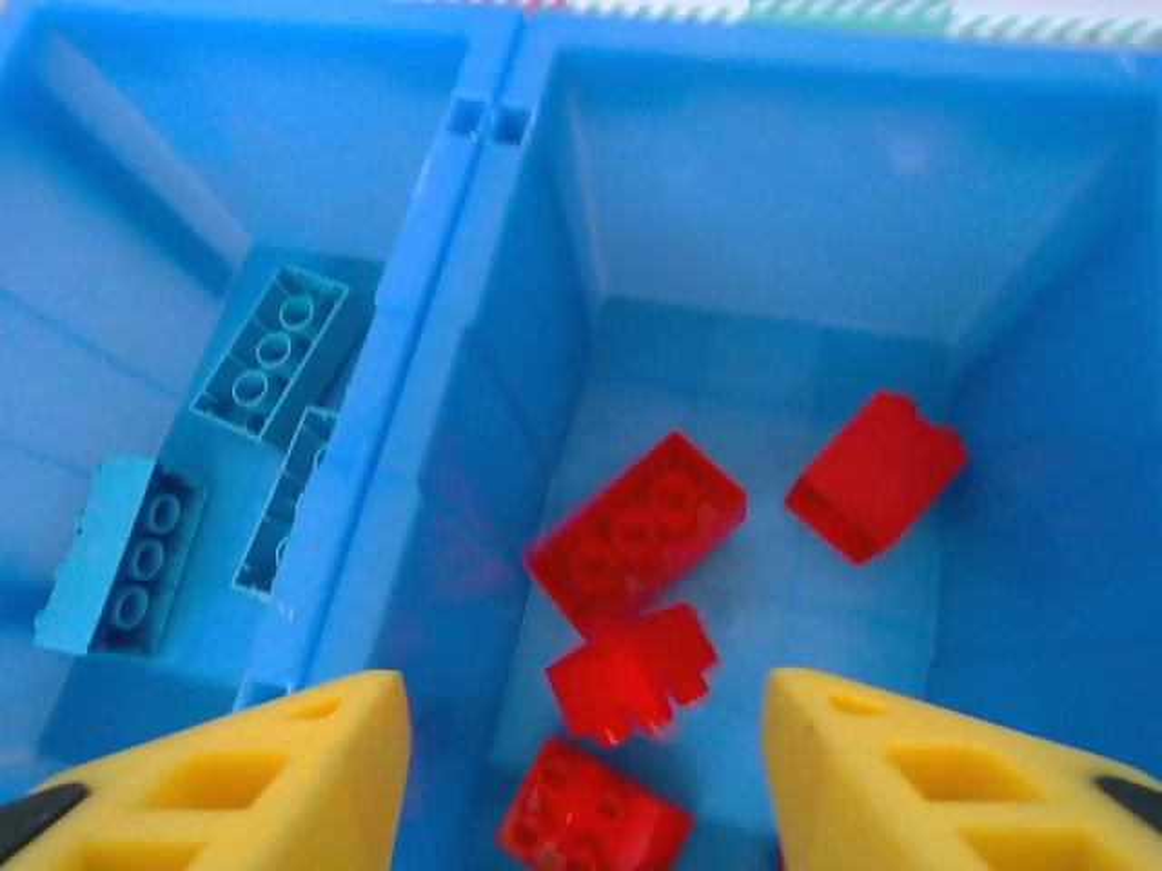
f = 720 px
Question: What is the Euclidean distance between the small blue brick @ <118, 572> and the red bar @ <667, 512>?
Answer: Just about 174 millimeters.

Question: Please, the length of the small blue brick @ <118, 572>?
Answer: That's around 60 millimeters.

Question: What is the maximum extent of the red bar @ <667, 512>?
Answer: My estimate is 63 millimeters.

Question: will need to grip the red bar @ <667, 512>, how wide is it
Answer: 35 millimeters or so.

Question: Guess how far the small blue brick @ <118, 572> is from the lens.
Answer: About 224 millimeters from the camera.

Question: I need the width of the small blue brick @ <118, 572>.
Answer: Close to 35 millimeters.

